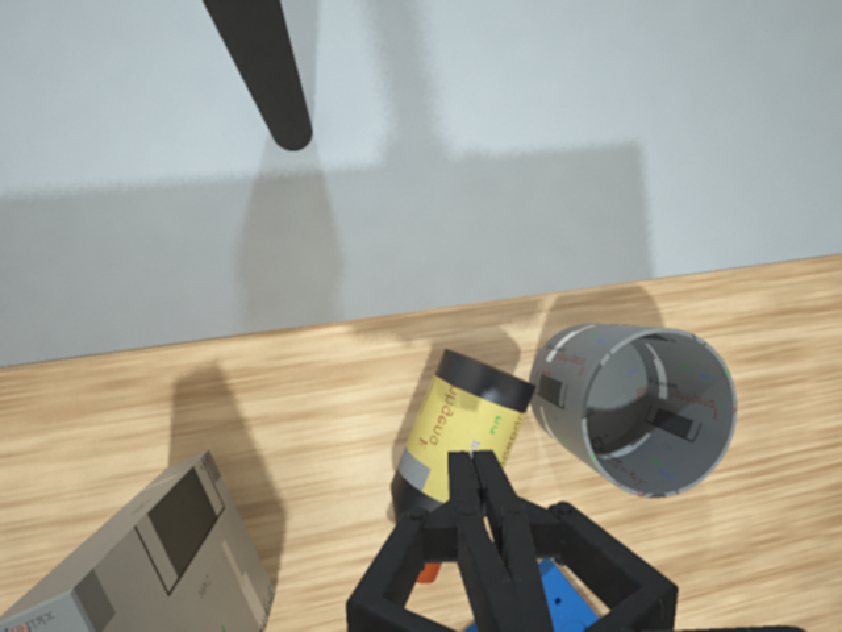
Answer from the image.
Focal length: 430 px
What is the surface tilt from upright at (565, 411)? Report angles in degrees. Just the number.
1
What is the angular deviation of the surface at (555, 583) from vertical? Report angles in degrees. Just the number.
90
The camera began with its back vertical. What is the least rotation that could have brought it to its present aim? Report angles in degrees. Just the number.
81
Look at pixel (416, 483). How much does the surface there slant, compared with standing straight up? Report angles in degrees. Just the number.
43
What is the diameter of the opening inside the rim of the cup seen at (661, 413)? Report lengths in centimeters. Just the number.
7.7
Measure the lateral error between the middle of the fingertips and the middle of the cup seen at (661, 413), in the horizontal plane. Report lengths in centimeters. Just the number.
10.0
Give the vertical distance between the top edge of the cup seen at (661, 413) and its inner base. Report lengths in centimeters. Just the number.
6.1
